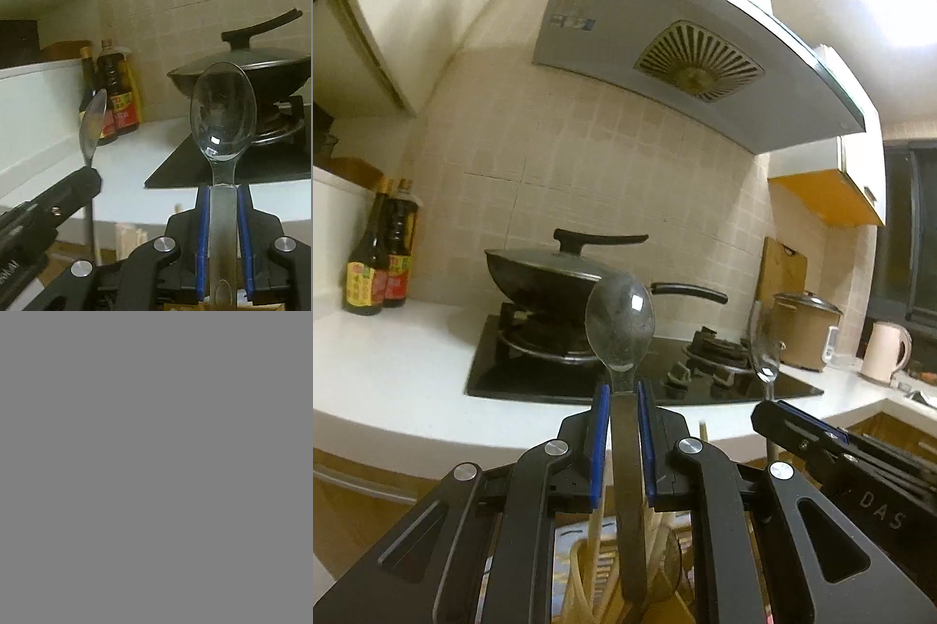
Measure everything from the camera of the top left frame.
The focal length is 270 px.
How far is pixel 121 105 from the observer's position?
78.6 centimetres

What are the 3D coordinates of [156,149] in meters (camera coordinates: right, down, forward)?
(0.003, -0.013, 0.594)

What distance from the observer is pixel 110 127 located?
0.752 metres

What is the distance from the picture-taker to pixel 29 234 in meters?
0.102

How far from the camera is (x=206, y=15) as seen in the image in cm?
73.8

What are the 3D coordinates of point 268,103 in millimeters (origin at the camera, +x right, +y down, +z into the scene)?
(213, -99, 468)

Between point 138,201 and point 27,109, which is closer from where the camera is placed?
point 138,201

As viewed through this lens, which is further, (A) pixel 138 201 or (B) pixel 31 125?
(B) pixel 31 125

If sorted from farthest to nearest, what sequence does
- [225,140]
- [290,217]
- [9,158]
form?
[9,158] → [290,217] → [225,140]

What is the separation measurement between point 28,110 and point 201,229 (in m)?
0.639

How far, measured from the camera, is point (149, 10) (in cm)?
80.5

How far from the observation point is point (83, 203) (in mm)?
151

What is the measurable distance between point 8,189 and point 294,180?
55.9 cm

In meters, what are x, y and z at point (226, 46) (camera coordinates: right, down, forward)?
(0.209, -0.335, 0.752)

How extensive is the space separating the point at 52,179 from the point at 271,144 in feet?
1.500

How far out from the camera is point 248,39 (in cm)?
49.0

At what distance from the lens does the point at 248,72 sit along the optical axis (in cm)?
38.7

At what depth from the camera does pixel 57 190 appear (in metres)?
0.141

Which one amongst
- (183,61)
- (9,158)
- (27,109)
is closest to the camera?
(9,158)

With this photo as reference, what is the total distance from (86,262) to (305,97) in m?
0.818

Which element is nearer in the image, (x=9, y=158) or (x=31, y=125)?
(x=9, y=158)

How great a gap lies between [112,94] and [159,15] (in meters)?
0.307

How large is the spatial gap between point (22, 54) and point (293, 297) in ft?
3.751
